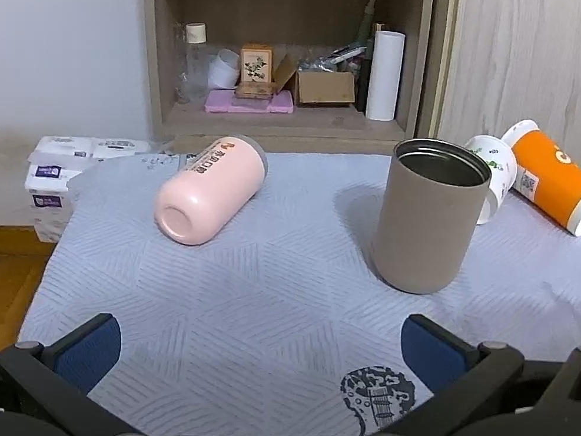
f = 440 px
From the viewpoint of this photo, the taupe cup at (435, 193) is 277 millimetres away.
In this image, the depth of the orange paper cup at (550, 179) is roughly 410 millimetres.
The real-world width of the pink tumbler at (203, 195) is close to 58 millimetres.
